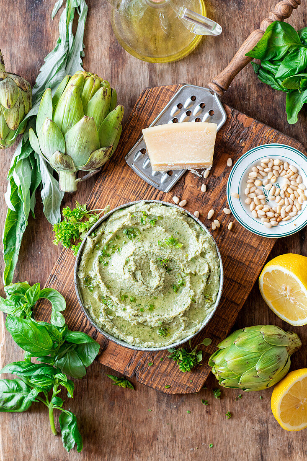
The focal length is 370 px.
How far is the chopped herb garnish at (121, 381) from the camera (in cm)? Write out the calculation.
Opposite edges: (106, 374), (133, 389)
Physical span ≈ 19.9 cm
Span in pixels = √((133 - 106)² + (389 - 374)²) = 31 px
Depth = focal length · physical span / span in pixels = 370 · 19.9 / 31 = 237.5 cm
